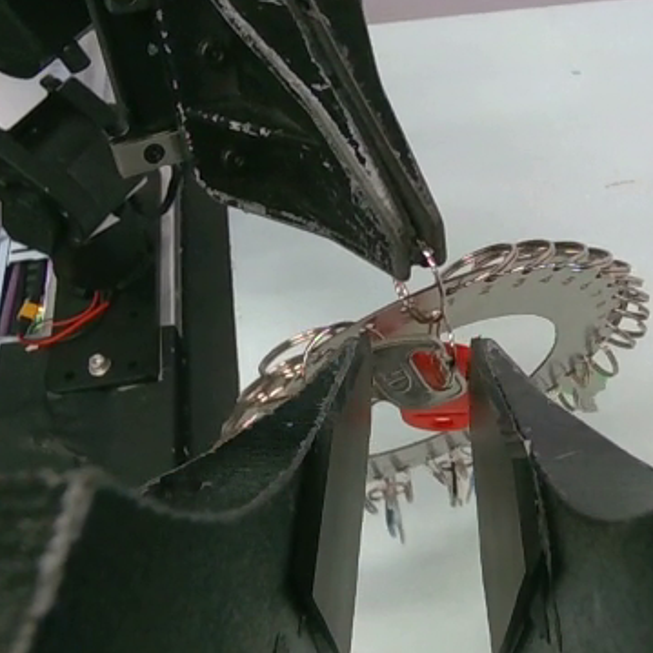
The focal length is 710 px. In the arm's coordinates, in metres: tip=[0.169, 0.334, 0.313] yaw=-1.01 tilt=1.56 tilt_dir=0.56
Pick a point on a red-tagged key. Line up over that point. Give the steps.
Red-tagged key: pixel (435, 377)
Spot straight below the gripper: (407, 647)
Error right in the image ≈ 0.005 m
Error up in the image ≈ 0.012 m
Image right, in the arm's axes = (cos(yaw), sin(yaw)) = (cos(-1.01), sin(-1.01)) = (0.532, -0.847)
Image up, in the arm's axes = (-sin(yaw), cos(yaw)) = (0.847, 0.532)
Move = error right × image right + error up × image up = 0.005 × (0.532, -0.847) + 0.012 × (0.847, 0.532) = (0.013, 0.002) m
Goal = tip + move = (0.169, 0.334) + (0.013, 0.002) = (0.182, 0.336) m
Distance to move = √(0.013² + 0.002²) = 0.013 m
Already lined up (within 0.02 m)? 0.013 < 0.02, so yes
